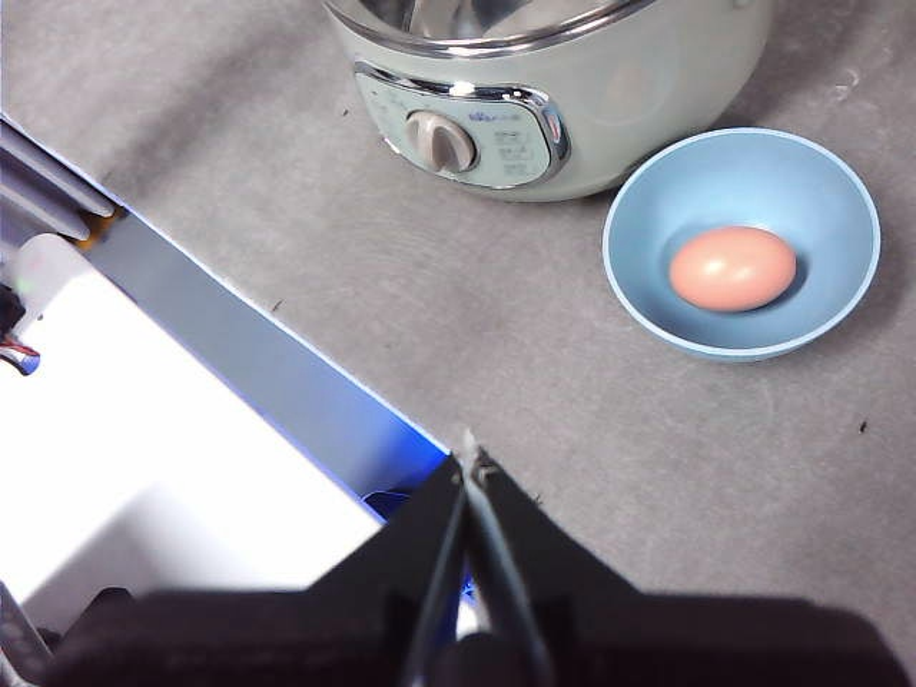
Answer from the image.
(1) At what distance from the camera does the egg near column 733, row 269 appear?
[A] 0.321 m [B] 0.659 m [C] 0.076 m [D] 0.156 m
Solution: [A]
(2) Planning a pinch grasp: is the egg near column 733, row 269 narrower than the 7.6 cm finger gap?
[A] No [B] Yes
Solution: [B]
